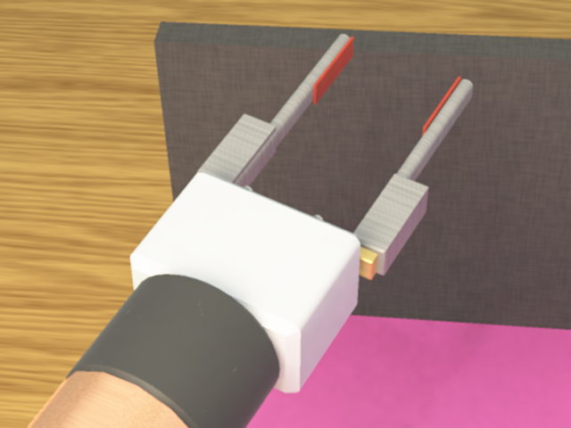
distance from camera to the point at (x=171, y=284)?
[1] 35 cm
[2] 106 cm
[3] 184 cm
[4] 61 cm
[4] 61 cm

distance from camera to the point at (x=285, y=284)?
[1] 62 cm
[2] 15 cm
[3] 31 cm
[1] 62 cm

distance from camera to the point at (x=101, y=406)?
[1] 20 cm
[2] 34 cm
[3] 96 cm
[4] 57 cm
[4] 57 cm

